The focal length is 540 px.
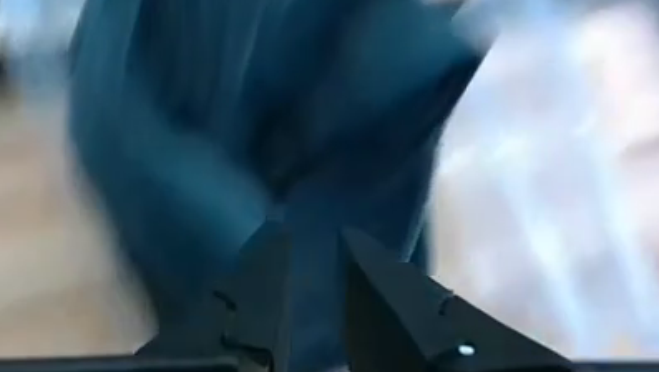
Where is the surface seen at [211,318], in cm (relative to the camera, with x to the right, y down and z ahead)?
(-1.5, 1.7, 6.7)

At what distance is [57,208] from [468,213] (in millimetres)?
325

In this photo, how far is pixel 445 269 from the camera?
17.58 inches

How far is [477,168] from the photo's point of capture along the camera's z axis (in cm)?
49.2

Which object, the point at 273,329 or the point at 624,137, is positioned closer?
the point at 273,329

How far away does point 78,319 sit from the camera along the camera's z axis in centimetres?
31.9

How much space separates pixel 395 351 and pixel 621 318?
503 millimetres

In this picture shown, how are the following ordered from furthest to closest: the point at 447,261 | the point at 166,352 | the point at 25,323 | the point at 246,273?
the point at 447,261
the point at 25,323
the point at 246,273
the point at 166,352

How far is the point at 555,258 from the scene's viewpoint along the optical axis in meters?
0.500

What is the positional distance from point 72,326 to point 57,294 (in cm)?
2.1

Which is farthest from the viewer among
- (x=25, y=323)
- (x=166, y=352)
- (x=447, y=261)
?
(x=447, y=261)

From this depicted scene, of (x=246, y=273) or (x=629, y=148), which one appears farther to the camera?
(x=629, y=148)

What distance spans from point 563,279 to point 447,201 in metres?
0.128

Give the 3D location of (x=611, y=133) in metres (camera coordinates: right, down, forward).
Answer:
(0.285, -0.054, 0.576)

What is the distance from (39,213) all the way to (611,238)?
49.4 cm

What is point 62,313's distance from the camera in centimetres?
31.5

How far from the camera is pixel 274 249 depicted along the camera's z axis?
0.092 m

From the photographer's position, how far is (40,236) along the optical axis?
321mm

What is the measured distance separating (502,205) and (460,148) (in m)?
0.061

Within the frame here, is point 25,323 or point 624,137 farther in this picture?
point 624,137

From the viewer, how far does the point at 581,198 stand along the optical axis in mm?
536

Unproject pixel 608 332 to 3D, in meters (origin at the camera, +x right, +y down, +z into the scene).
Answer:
(0.236, 0.125, 0.494)

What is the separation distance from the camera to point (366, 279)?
0.085 meters
